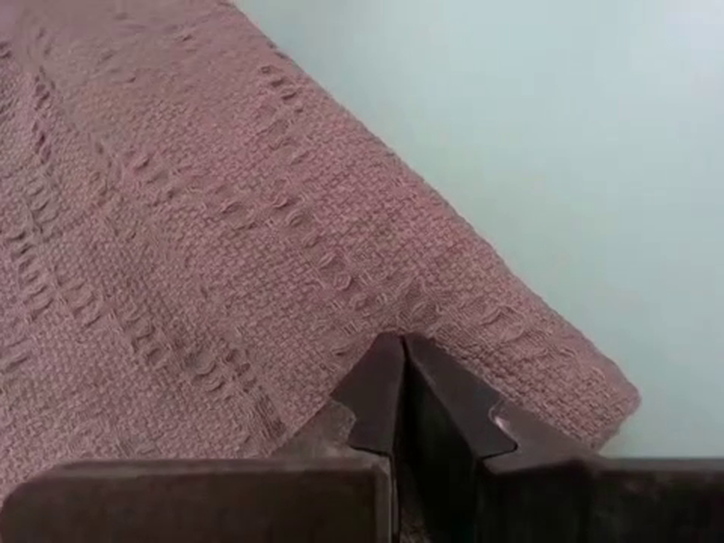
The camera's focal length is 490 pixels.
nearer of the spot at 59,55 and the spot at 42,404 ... the spot at 42,404
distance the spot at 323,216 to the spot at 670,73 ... 104 millimetres
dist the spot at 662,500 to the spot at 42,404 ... 125 millimetres
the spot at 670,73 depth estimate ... 133 millimetres
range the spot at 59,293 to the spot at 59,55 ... 72 millimetres
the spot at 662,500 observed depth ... 35 millimetres
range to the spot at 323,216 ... 114 millimetres
